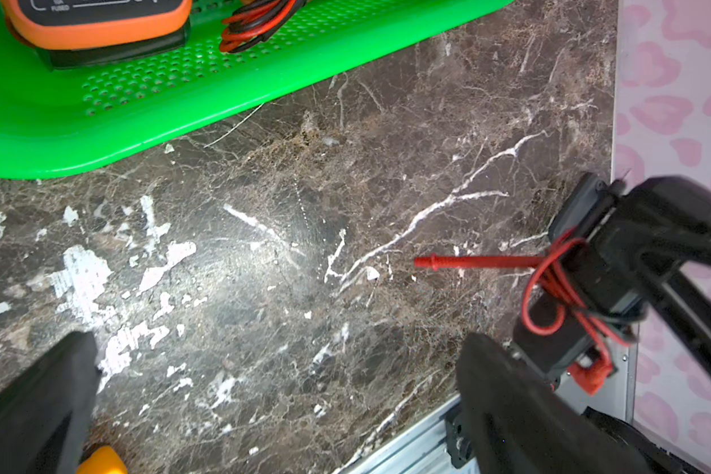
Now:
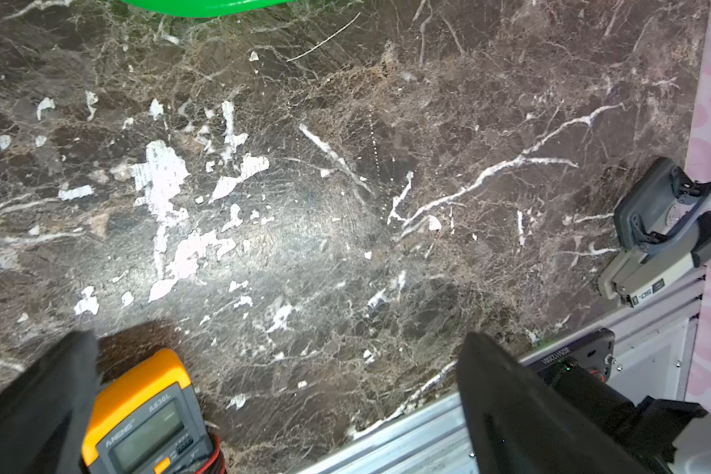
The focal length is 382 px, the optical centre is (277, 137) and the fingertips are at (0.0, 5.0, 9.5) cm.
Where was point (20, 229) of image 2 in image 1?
out of view
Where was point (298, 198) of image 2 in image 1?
[230, 275]
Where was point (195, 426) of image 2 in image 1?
out of view
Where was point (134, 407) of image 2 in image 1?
out of view
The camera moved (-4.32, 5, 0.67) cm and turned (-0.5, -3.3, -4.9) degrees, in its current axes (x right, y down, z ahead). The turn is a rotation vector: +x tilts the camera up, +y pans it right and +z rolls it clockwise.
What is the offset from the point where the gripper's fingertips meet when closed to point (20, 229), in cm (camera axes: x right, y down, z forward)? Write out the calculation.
Same point in image 1: out of view, so can't triangulate
Depth: about 22.5 cm
Right of the camera: about -15.1 cm
Down from the camera: about 5.0 cm
Offset = (right, down, depth) - fingertips = (-15.1, 5.0, 22.5) - (0.0, 5.0, 9.5) = (-15.1, 0.0, 13.0) cm
Between the fingers? no
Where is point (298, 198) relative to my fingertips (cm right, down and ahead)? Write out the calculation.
Same point in image 1: (230, 275)
Lens distortion: small, but non-square pixels can throw off triangulation
Depth: about 28.8 cm
Right of the camera: about 1.6 cm
Down from the camera: about 4.3 cm
Offset = (right, down, depth) - fingertips = (1.6, 4.3, 28.8) - (0.0, 5.0, 9.5) = (1.6, -0.7, 19.3) cm
Between the fingers? no
